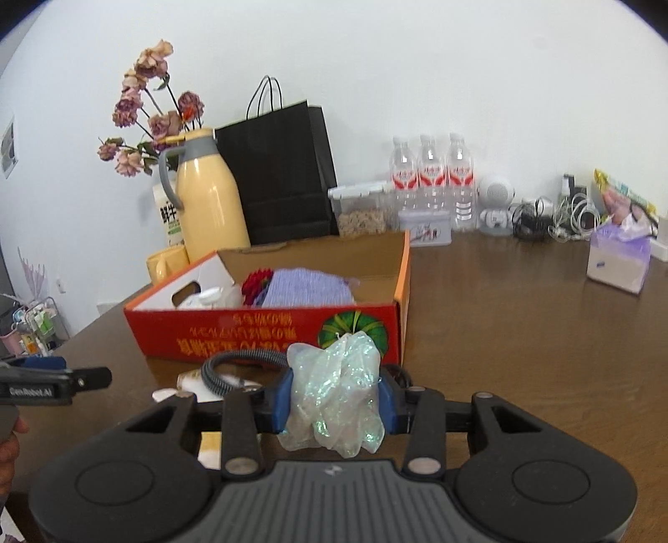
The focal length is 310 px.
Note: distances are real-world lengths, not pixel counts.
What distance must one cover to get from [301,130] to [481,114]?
16.03 inches

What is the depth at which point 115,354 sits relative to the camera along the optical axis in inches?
14.71

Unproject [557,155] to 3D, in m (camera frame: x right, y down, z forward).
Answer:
(0.530, -0.348, 0.536)

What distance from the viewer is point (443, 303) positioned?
36.8 cm

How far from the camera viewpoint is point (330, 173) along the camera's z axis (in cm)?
66.0

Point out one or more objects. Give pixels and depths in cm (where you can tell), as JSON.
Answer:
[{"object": "red cardboard box", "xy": [234, 329], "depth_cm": 28.1}, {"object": "crumpled iridescent plastic wad", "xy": [338, 368], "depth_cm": 12.8}, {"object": "purple tissue pack", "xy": [617, 259]}]

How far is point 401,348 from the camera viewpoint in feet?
0.84

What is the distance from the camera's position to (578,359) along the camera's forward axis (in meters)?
0.22

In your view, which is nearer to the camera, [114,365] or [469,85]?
[114,365]

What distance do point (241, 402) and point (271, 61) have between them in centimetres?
82.6

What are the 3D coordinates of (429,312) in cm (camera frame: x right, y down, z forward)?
(11.2, 1.3, 35.4)

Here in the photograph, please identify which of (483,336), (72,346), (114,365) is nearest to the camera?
(483,336)

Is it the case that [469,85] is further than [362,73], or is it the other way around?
[362,73]

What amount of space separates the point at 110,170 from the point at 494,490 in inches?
50.45

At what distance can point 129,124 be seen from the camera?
571mm

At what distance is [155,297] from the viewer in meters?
0.38

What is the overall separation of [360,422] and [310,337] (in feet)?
0.48

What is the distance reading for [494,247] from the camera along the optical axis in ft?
1.74
